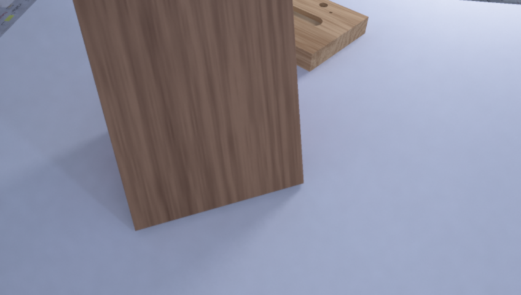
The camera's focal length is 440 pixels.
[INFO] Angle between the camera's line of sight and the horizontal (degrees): 45
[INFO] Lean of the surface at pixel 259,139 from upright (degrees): 20
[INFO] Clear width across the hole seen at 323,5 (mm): 12
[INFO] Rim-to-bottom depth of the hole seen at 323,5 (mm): 5
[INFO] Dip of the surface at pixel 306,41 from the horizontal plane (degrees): 0
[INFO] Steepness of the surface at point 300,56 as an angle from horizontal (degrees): 90
